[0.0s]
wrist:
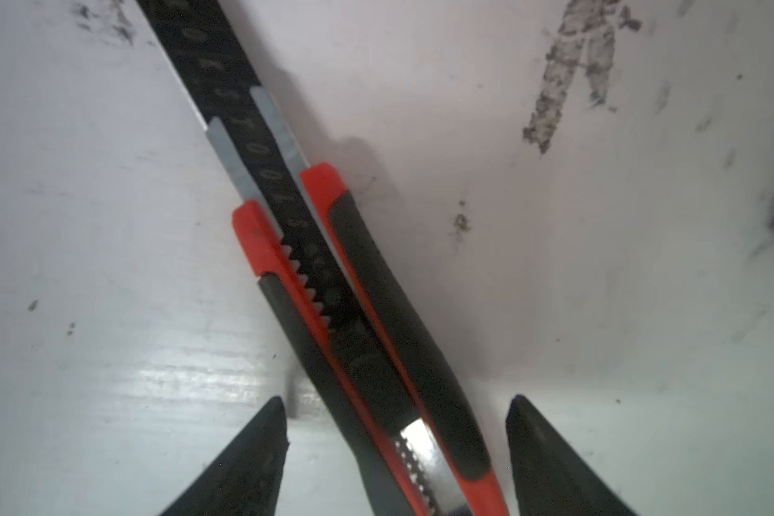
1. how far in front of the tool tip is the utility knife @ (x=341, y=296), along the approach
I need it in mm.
7 mm
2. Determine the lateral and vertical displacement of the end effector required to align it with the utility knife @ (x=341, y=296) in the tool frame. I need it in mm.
15 mm left, then 35 mm up
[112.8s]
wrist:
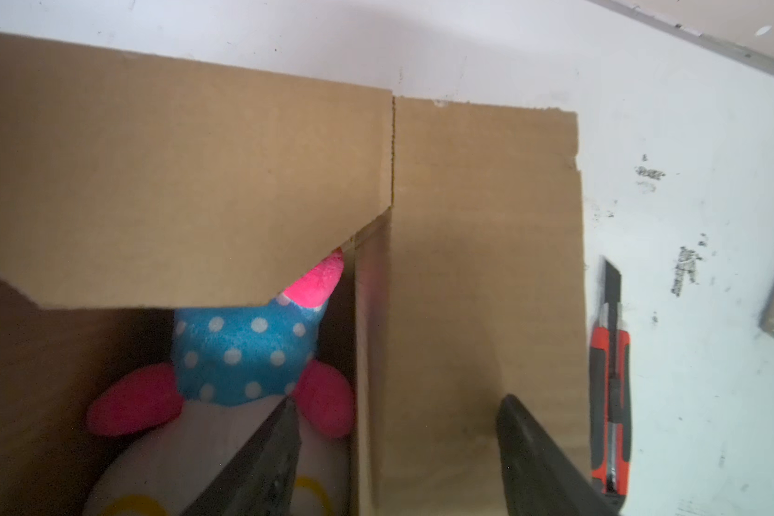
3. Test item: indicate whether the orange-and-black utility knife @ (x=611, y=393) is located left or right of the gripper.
right
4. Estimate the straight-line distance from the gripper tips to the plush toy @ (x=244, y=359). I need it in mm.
82 mm
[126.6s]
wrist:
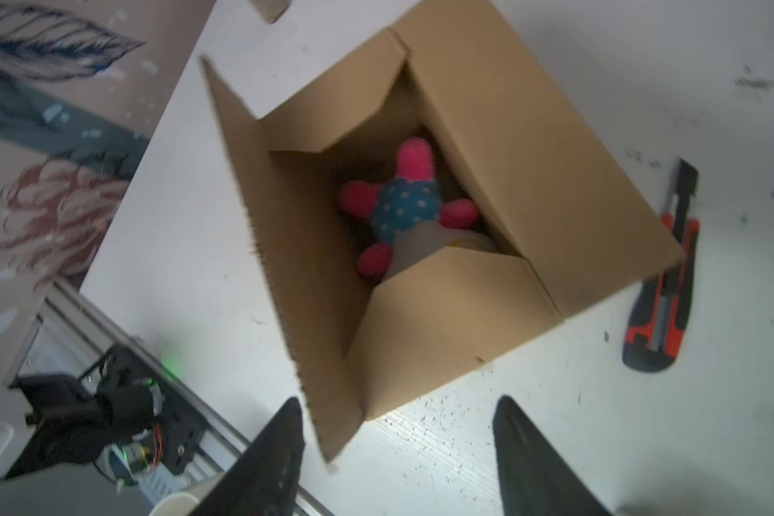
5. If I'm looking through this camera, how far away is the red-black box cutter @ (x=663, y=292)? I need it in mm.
283 mm
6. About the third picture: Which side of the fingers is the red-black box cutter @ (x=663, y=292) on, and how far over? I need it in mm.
243 mm right
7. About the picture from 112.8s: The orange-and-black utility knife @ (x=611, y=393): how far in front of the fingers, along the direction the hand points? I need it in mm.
112 mm
